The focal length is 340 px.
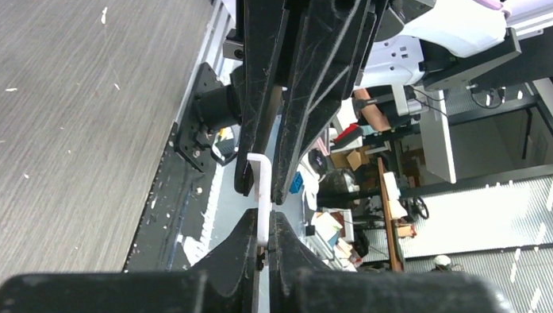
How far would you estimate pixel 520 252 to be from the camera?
3.057m

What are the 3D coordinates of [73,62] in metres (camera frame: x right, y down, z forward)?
(-0.215, -0.099, 0.358)

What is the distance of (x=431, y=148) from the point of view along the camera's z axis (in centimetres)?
104.8

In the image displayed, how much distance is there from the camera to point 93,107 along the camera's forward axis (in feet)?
1.208

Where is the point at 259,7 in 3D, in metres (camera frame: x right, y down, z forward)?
(-0.006, -0.057, 0.133)

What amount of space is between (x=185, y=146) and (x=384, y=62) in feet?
0.980

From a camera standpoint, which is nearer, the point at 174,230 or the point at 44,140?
the point at 44,140

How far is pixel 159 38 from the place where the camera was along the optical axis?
508 mm

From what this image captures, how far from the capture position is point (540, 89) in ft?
13.310

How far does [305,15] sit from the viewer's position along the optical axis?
0.132m

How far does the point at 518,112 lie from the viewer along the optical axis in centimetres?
424.2

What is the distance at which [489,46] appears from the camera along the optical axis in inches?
15.93

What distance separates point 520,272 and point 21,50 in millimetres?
3740

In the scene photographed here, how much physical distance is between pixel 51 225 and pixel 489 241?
12.086ft

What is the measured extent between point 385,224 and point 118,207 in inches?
107.01

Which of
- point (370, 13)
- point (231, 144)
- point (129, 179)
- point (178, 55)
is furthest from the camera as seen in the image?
point (231, 144)

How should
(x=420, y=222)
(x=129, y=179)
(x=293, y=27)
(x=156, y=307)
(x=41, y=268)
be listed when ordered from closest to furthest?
(x=156, y=307), (x=293, y=27), (x=41, y=268), (x=129, y=179), (x=420, y=222)

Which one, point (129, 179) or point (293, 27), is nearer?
point (293, 27)

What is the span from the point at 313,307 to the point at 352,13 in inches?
4.81

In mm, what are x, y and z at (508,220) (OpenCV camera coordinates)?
(2175, 602, 3228)

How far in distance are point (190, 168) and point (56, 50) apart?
22.4 centimetres

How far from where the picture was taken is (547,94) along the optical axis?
401.0 centimetres

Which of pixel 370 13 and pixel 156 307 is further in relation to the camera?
pixel 370 13
